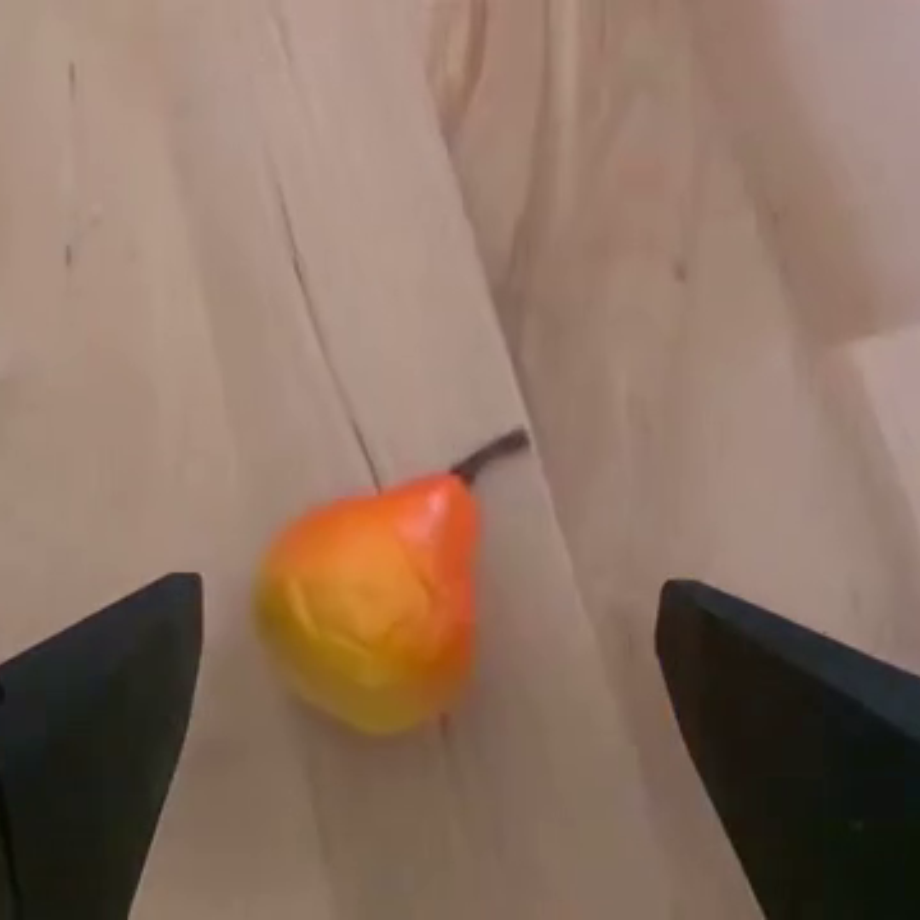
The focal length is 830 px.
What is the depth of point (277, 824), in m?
0.120
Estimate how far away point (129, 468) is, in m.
0.133
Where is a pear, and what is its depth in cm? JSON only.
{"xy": [374, 606], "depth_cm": 9.7}
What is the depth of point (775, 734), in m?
0.080
